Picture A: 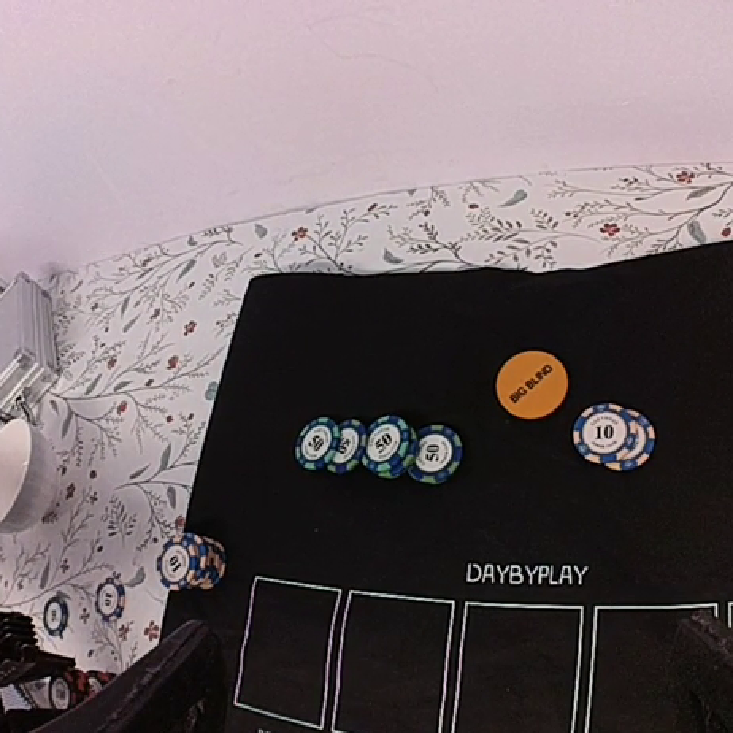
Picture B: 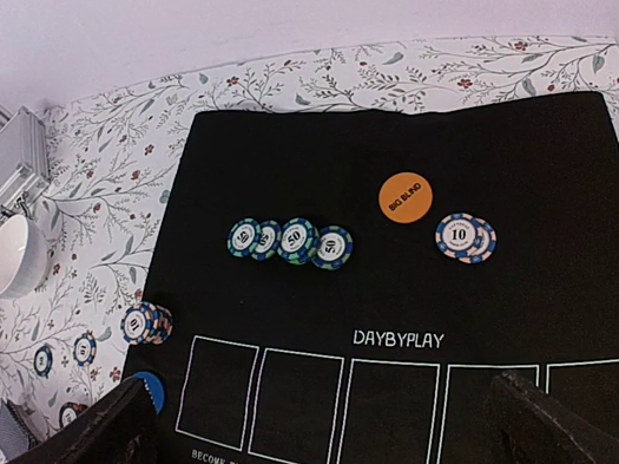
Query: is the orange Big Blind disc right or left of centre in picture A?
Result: right
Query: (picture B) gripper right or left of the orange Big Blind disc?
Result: left
